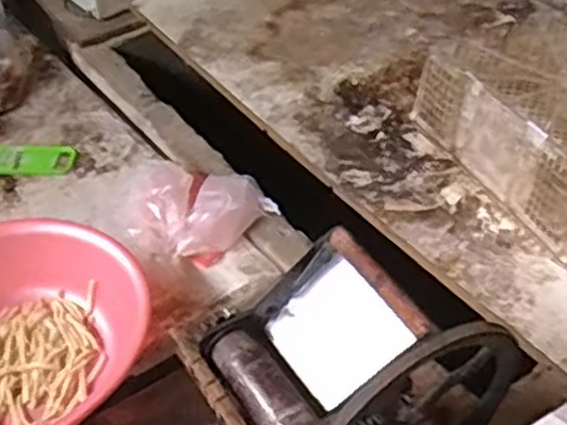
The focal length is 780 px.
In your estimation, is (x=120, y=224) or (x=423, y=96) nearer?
(x=120, y=224)

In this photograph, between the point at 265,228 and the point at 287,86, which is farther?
the point at 287,86

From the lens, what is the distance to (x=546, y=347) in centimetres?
113.3

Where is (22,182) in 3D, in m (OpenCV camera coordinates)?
(-0.509, -0.058, 1.493)

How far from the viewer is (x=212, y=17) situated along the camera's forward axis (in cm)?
190.4

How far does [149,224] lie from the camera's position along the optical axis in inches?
53.15

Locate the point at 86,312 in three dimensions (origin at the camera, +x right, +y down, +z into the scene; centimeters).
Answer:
(-31.9, 16.2, 124.0)

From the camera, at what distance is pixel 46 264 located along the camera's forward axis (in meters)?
1.218

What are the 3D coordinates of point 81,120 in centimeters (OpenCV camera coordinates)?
(-43.0, -19.4, 163.8)

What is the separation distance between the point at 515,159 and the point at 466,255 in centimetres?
17.8

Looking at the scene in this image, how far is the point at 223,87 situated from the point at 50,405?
2.581 feet

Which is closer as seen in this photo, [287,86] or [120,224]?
[120,224]

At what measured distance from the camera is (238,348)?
0.861 metres

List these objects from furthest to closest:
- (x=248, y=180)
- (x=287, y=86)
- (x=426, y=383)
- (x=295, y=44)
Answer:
(x=295, y=44) > (x=287, y=86) > (x=248, y=180) > (x=426, y=383)

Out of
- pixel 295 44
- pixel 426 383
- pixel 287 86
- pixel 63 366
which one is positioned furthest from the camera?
pixel 295 44

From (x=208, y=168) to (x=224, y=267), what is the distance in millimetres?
229

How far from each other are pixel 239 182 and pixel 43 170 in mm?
412

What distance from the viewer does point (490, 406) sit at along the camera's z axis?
87.2 centimetres

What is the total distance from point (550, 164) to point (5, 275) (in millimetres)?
872

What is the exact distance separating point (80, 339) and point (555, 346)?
70.6cm

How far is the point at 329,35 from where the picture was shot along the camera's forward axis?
6.007 ft

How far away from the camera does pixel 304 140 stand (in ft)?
4.903

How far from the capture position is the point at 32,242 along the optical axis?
121.2 cm
